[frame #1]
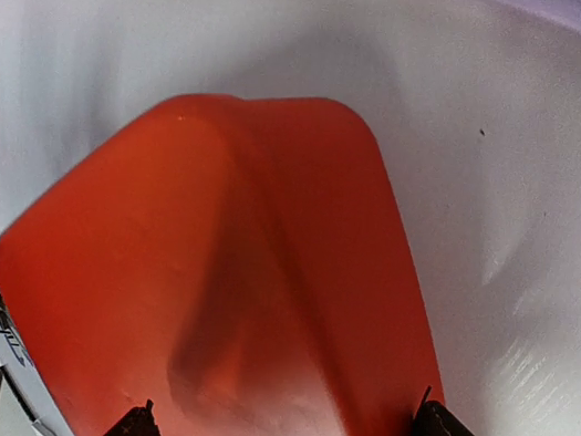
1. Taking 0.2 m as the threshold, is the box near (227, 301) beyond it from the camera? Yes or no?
no
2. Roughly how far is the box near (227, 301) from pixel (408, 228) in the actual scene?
about 0.060 m
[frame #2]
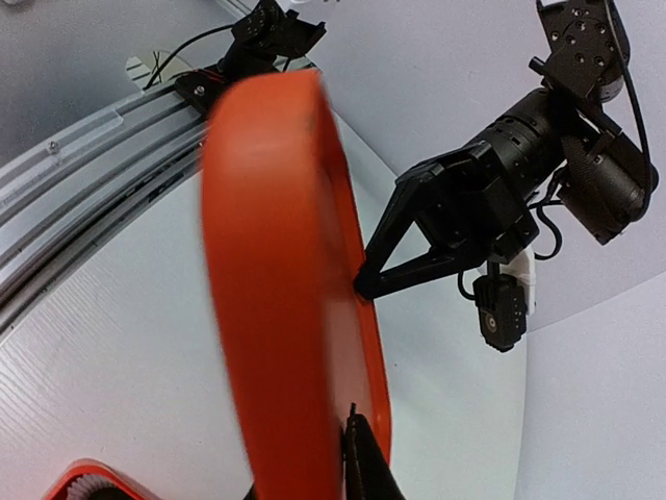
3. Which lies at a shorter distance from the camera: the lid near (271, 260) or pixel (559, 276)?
the lid near (271, 260)
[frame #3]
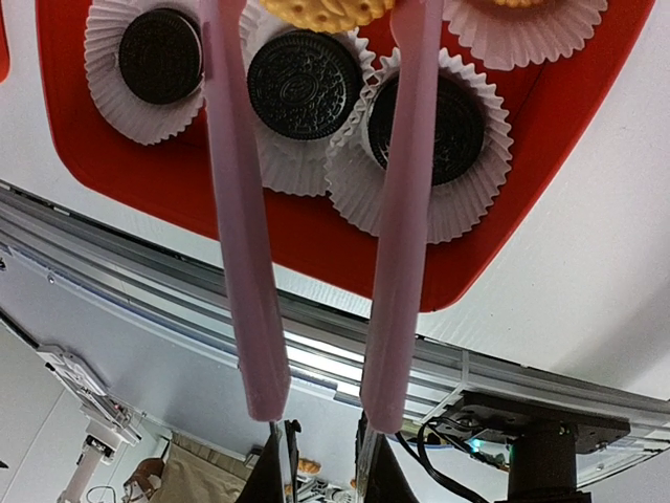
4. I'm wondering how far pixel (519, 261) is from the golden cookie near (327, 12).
about 0.153 m
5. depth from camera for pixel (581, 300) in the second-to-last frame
about 0.676 m
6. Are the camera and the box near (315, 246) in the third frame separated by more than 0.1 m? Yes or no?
yes
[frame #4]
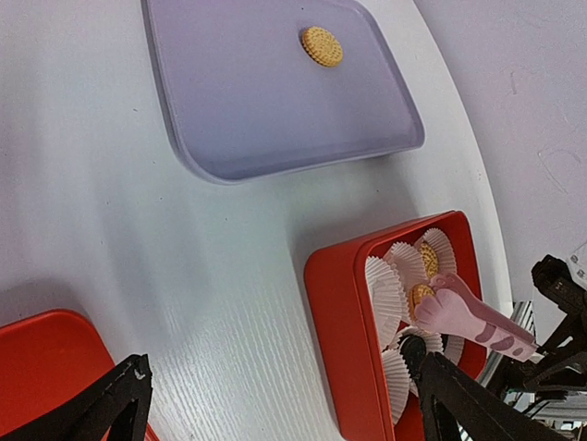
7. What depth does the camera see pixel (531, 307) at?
about 0.538 m
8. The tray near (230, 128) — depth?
about 0.218 m
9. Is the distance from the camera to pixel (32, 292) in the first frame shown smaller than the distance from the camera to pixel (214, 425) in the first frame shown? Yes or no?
no
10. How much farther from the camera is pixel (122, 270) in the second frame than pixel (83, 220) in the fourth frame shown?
0.125 m
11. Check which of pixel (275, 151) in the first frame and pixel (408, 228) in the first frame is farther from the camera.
pixel (408, 228) in the first frame
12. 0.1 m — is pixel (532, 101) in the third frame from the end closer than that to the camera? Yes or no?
no
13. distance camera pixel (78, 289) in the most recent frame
about 0.145 m
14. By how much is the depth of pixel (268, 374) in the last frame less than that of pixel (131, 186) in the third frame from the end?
0.108 m
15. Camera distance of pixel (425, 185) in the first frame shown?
about 0.105 m
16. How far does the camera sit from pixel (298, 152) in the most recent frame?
about 0.250 m
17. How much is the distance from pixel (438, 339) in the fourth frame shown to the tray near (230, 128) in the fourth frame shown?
about 0.277 m
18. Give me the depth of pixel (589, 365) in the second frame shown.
about 0.569 m
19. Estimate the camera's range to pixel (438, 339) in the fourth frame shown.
about 0.282 m
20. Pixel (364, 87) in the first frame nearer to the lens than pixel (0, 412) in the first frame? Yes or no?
yes
